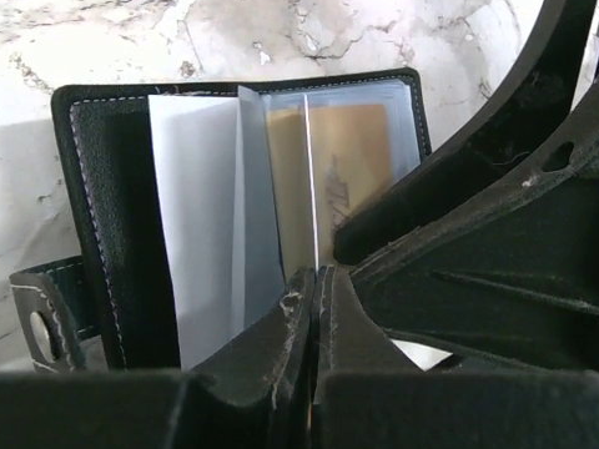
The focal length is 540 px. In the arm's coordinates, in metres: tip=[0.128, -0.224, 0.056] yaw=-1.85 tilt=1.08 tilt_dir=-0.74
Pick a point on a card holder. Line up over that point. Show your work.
Card holder: pixel (102, 126)
Going straight down, the gripper lands at: (233, 269)
Gap right in the image: about -0.054 m
Gap up in the image: about 0.037 m
Image right, in the arm's axes = (cos(yaw), sin(yaw)) = (cos(-1.85), sin(-1.85)) = (-0.276, -0.961)
Image up, in the arm's axes = (-sin(yaw), cos(yaw)) = (0.961, -0.276)
Move = gap right * image right + gap up * image up = -0.054 * (-0.276, -0.961) + 0.037 * (0.961, -0.276) = (0.050, 0.042) m
New position = tip + move = (0.128, -0.224) + (0.050, 0.042) = (0.178, -0.182) m
Distance to move = sqrt(0.050^2 + 0.042^2) = 0.065 m
Already lined up (within 0.02 m)? 0.065 >= 0.02, so no
